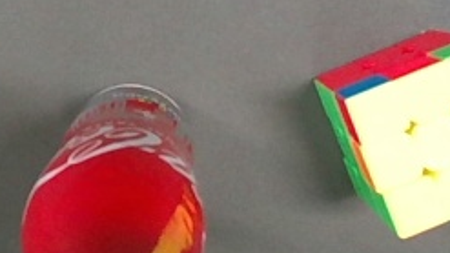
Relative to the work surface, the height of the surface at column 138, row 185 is 0.13 metres.
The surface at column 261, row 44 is 0.00 metres above the work surface.
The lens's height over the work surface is 0.30 metres.
